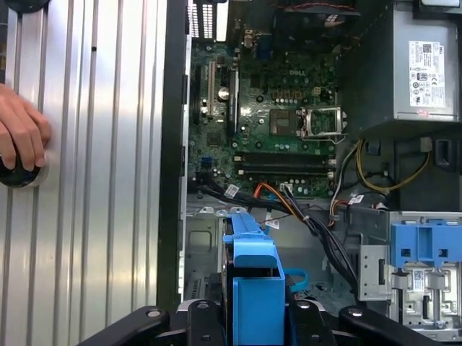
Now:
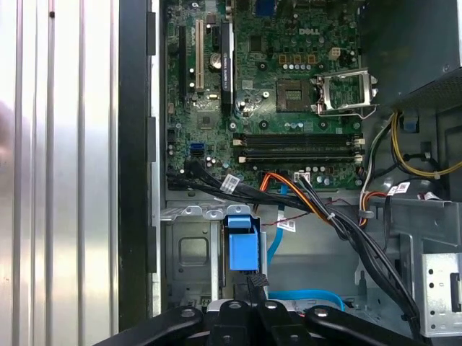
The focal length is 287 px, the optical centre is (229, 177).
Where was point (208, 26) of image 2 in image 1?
[218, 66]
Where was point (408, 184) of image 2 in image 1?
[362, 196]
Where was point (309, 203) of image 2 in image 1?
[290, 208]
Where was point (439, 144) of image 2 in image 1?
[395, 165]
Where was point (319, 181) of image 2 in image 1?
[299, 190]
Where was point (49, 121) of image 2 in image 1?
[88, 134]
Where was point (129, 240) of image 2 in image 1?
[166, 228]
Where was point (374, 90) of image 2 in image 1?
[344, 123]
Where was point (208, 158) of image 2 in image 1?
[215, 170]
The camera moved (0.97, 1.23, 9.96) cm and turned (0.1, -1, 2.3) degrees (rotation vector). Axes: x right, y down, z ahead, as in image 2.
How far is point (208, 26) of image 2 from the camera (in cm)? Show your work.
In image 1: (218, 66)
Lens distortion: small
Corrected for the turn = (218, 66) rotated by (-0.1, 1, -2.3) degrees = (219, 67)
Disparity in y = 67 - 26 = 41 px
Pixels from centre = 67 - 177 = -110 px
Depth = (focal length * move down - pixels from centre * move ahead) / disparity = (287 * 1.23 - (-110) * 9.96) / 41 = (353.01 - (-1095.6)) / 41 = 1448.61 / 41 = 35.3 cm
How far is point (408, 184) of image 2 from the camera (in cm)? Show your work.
In image 1: (362, 196)
Lens distortion: small
Corrected for the turn = (362, 196) rotated by (-0.1, 1, -2.3) degrees = (369, 191)
Disparity in x = 369 - 408 = -39 px
Pixels from centre = 369 - 229 = 140 px
Depth = (focal length * move right - pixels from centre * move ahead) / disparity = (287 * 0.97 - 140 * 9.96) / (-39) = (278.39 - 1394.4) / (-39) = -1116.01 / (-39) = 28.6 cm
